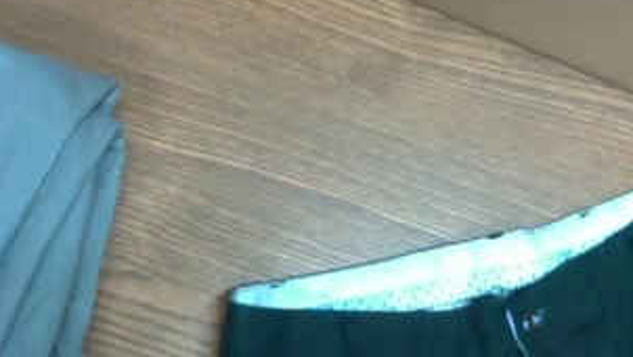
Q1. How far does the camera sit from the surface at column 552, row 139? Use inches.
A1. Depth: 19.4 inches.

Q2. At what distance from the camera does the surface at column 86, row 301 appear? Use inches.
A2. It's roughly 15.2 inches from the lens.

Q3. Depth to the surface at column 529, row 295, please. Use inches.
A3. I'd say 17.8 inches.

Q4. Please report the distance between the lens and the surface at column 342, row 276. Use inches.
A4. Roughly 17.5 inches.

